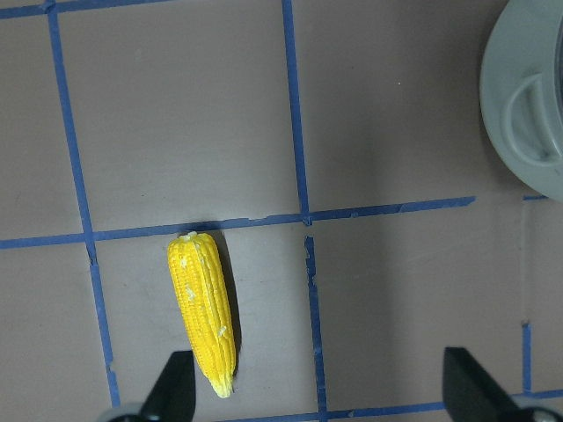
Camera distance of the spot at column 49, row 285 (cm)? Leave out the unit.
45.8
Looking at this photo, what's the depth of the spot at column 124, row 128 (cm)? Leave out the unit.
43.2
Let me know the depth of the spot at column 89, row 267. (Unit: cm) Leave out the unit.
45.5
